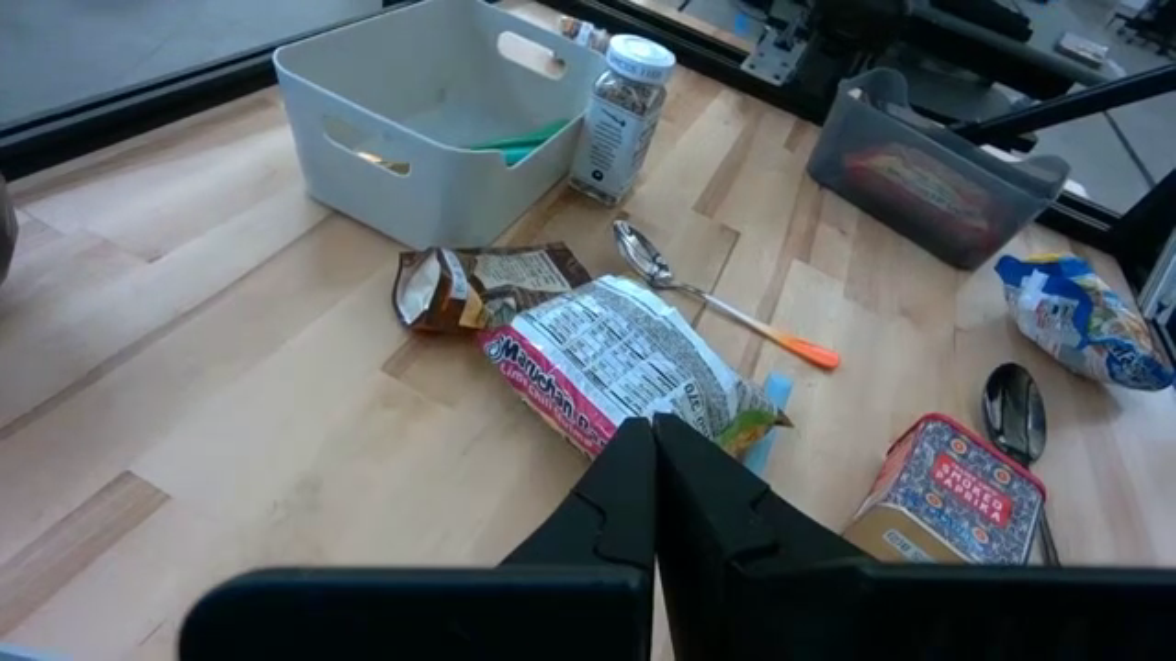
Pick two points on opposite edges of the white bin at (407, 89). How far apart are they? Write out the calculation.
True span ≈ 18.5 cm
Endpoints: (277, 51), (563, 174)
Span in pixels = √((563 − 277)² + (174 − 51)²) = 311 px
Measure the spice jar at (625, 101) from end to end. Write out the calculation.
True span ≈ 10.9 cm
Endpoints: (594, 196), (646, 41)
Span in pixels = √((646 − 594)² + (196 − 41)²) = 163 px
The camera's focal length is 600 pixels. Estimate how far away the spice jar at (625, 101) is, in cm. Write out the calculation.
Distance from the camera = focal length × true span ÷ span in pixels = 600 × 10.9 ÷ 163 = 40.1 cm
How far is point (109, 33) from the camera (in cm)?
197.6
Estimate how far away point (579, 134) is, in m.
0.42
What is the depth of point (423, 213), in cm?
33.0
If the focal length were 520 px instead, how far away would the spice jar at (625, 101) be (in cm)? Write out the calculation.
Distance from the camera = focal length × true span ÷ span in pixels = 520 × 10.9 ÷ 163 = 34.8 cm
